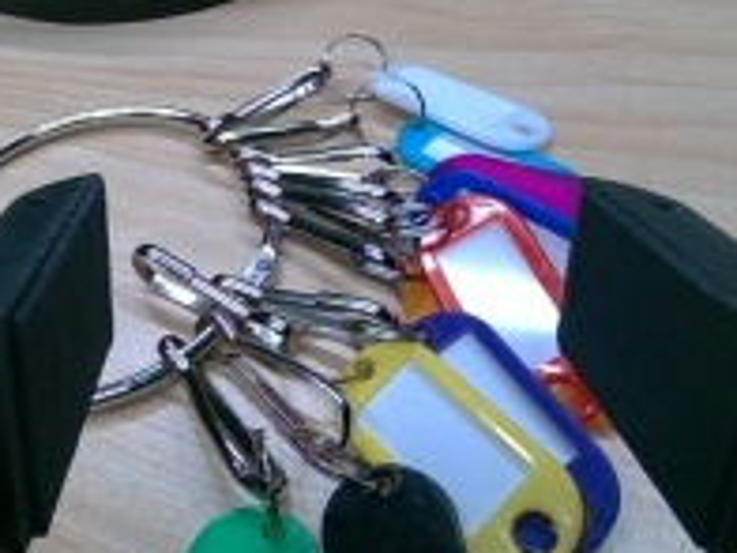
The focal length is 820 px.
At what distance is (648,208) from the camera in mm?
97

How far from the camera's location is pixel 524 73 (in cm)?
21.9

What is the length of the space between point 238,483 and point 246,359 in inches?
1.04

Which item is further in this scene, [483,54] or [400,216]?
[483,54]

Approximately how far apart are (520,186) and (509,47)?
0.234ft

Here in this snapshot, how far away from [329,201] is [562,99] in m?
0.075

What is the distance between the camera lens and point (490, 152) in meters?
0.190

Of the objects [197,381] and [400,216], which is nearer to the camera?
[197,381]

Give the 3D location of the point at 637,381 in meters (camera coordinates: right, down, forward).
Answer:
(0.029, 0.011, 0.093)

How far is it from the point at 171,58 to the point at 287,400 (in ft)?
0.386

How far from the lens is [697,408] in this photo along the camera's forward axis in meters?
0.084

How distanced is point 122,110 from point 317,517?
4.67 inches

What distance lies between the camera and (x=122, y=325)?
0.162 metres

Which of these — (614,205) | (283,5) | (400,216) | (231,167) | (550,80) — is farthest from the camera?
(283,5)

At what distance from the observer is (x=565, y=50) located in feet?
0.742

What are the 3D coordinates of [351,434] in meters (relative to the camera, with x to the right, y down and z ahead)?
(-0.003, 0.027, 0.143)

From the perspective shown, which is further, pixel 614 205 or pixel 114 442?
pixel 114 442

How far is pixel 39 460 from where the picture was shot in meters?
0.073

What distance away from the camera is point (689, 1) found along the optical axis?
24.2cm

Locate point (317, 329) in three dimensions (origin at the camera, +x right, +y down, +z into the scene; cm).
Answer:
(-1.0, 1.0, 15.6)

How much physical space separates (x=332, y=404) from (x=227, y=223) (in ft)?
0.172

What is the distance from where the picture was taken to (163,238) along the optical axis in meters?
0.177

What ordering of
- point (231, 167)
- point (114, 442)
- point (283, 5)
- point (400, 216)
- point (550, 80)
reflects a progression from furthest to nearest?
point (283, 5) → point (550, 80) → point (231, 167) → point (400, 216) → point (114, 442)
